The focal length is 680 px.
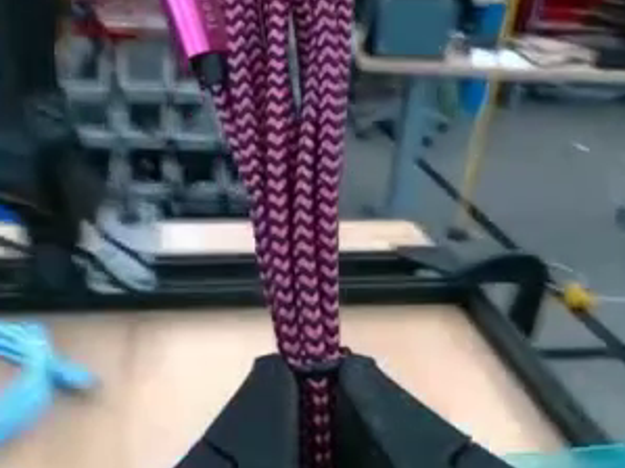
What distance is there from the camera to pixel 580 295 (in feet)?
8.488

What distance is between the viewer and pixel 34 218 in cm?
51.1

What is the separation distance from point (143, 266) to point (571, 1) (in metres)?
4.763

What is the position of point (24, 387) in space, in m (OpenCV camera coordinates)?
(-0.193, 0.102, 0.429)

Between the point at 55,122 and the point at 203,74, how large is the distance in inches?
16.33

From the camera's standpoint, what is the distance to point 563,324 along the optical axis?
7.904 ft

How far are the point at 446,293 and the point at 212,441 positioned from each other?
0.576 metres

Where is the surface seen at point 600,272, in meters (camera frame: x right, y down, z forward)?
(1.128, 0.158, 2.795)

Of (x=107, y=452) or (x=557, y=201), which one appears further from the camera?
(x=557, y=201)

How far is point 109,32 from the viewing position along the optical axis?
202.3 cm

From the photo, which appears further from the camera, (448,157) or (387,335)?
(448,157)

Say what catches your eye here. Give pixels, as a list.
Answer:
- pink braided cable (291, 138)

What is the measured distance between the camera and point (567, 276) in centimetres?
272.8

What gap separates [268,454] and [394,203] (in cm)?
275.6

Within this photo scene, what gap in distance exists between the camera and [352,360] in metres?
0.102

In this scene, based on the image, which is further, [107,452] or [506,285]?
[506,285]

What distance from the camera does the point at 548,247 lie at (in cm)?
297.1

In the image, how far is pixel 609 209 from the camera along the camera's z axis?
3.411m
